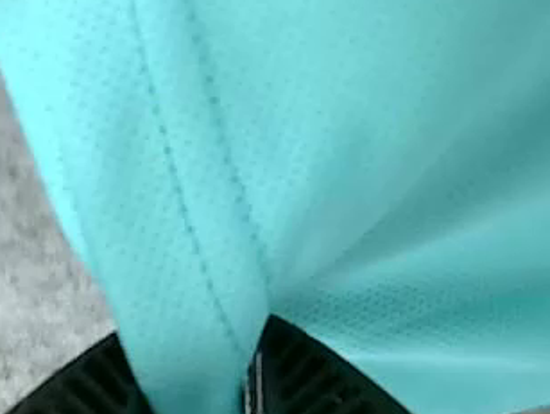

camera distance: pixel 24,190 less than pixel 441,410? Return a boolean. True
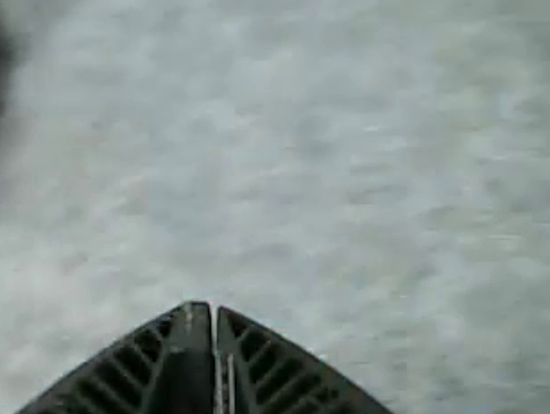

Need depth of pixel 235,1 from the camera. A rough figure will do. I'd estimate 0.23 m.
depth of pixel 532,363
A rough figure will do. Around 0.26 m.
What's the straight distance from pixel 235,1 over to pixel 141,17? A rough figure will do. Just about 0.03 m.
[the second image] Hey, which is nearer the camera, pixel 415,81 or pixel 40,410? Pixel 40,410 is closer.
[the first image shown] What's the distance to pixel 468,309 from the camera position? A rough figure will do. 0.17 m, roughly.
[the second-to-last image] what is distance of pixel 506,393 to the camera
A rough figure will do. 0.19 m or so.
